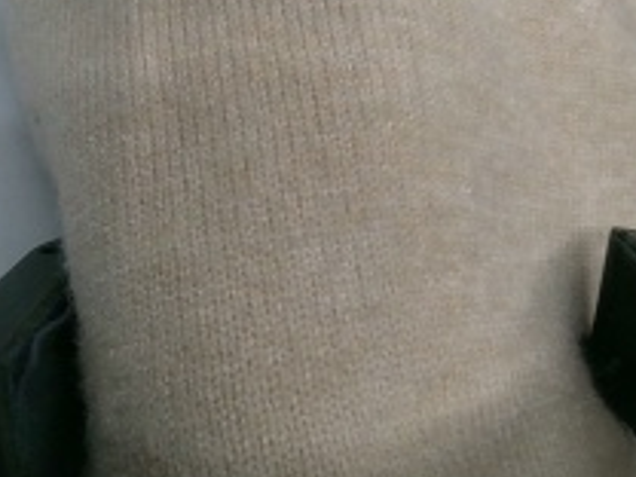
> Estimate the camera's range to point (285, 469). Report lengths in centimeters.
6.1 centimeters.
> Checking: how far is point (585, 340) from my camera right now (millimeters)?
90 millimeters.
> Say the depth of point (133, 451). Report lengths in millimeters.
62 millimeters.
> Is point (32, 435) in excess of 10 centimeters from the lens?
No.
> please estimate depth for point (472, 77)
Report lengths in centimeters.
8.2 centimeters.
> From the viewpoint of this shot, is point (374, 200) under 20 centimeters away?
Yes.
